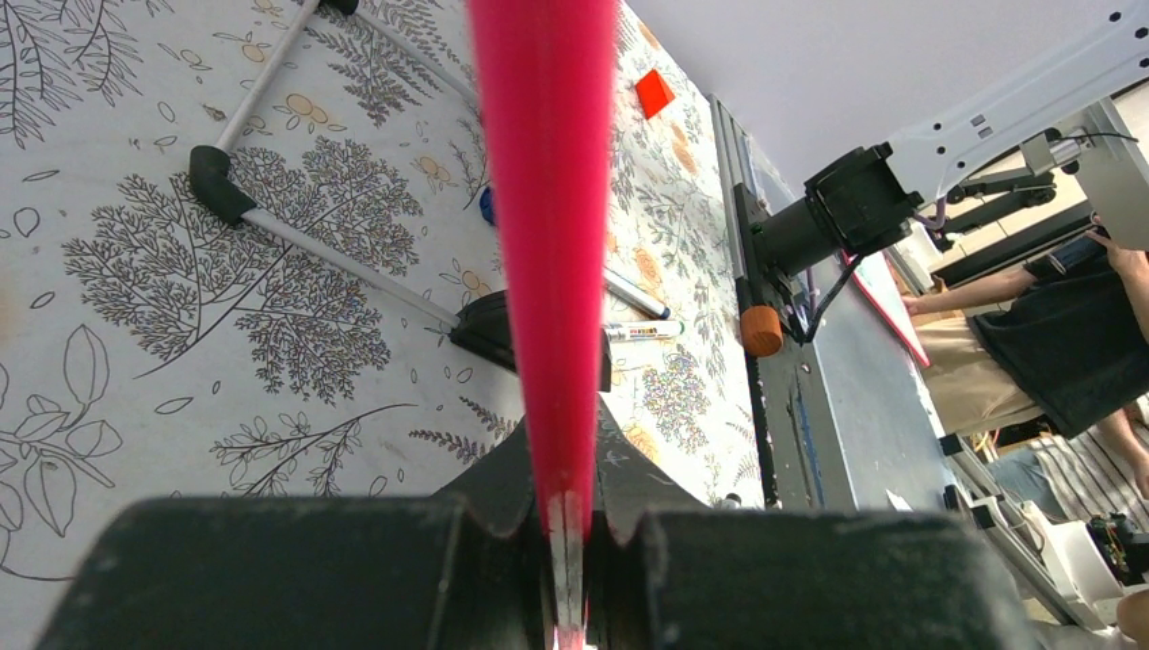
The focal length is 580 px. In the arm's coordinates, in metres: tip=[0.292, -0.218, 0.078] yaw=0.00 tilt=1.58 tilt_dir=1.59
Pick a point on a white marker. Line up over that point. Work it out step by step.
White marker: pixel (652, 331)
Going straight down, the gripper lands at: (419, 492)
Error right in the image ~ 0.126 m
Error up in the image ~ 0.142 m
Image right, in the arm's axes = (cos(yaw), sin(yaw)) = (cos(0.00), sin(0.00)) = (1.000, 0.000)
Image up, in the arm's axes = (-sin(yaw), cos(yaw)) = (0.000, 1.000)
Move = error right * image right + error up * image up = 0.126 * (1.000, 0.000) + 0.142 * (0.000, 1.000) = (0.126, 0.142) m
Target = tip + move = (0.292, -0.218) + (0.126, 0.142) = (0.418, -0.076) m
Distance to move = sqrt(0.126**2 + 0.142**2) = 0.190 m
Lined up before the move (within 0.02 m)? 0.190 >= 0.02, so no
